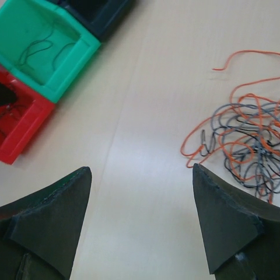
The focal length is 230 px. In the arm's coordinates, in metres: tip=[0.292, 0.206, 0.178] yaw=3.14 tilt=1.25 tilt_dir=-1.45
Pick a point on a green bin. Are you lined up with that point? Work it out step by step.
Green bin: at (38, 44)
Spot straight below the gripper: (188, 197)
Error right in the picture ≈ -0.269 m
Error up in the picture ≈ 0.306 m
Picture right, in the arm's axes = (cos(yaw), sin(yaw)) = (cos(3.14), sin(3.14)) = (-1.000, 0.002)
Picture up, in the arm's axes = (-sin(yaw), cos(yaw)) = (-0.002, -1.000)
Move = error right · picture right + error up · picture up = -0.269 · (-1.000, 0.002) + 0.306 · (-0.002, -1.000) = (0.268, -0.307) m
Target = tip + move = (0.292, 0.206) + (0.268, -0.307) = (0.560, -0.101) m
Distance to move = √(0.268² + (-0.307)²) = 0.408 m
Lined up (within 0.02 m)? 0.408 ≥ 0.02, so no
